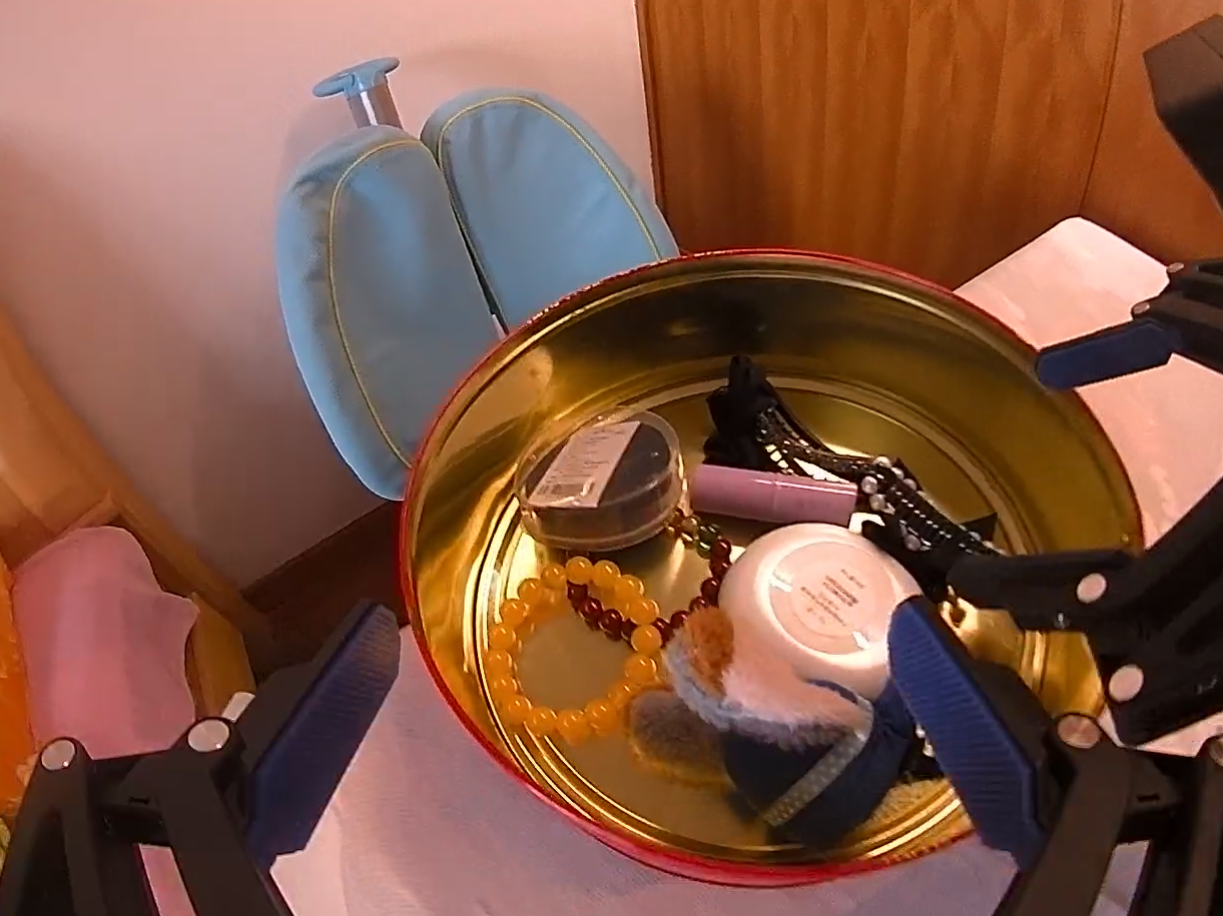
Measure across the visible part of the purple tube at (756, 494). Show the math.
Actual size ≈ 7.4 cm
Edges: (690, 486), (854, 508)
Size in the image = √((854 - 690)² + (508 - 486)²) = 165 px
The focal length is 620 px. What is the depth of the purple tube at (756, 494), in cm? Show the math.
Depth = focal length × actual size / size in the image = 620 × 7.4 / 165 = 27.8 cm
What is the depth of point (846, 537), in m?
0.239
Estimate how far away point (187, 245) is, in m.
0.655
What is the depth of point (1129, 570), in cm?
9.7
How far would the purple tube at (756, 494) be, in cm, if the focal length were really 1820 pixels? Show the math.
Depth = focal length × actual size / size in the image = 1820 × 7.4 / 165 = 81.6 cm
